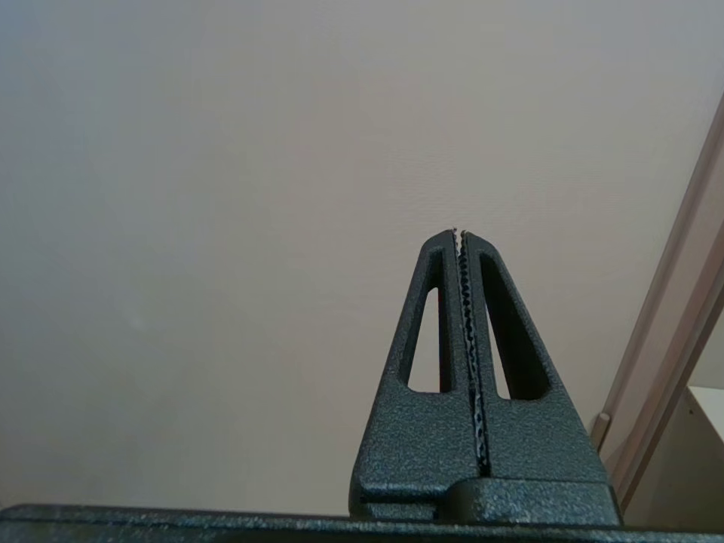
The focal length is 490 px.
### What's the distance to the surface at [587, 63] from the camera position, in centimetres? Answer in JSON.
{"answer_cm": 41.0}

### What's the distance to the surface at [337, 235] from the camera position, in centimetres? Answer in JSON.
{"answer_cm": 53.2}

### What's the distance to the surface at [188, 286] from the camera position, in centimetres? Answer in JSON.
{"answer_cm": 59.1}

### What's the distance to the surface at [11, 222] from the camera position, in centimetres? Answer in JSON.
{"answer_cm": 58.4}

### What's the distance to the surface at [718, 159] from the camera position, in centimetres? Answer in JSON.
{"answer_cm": 42.4}

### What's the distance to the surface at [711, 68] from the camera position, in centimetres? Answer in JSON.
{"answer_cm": 39.2}

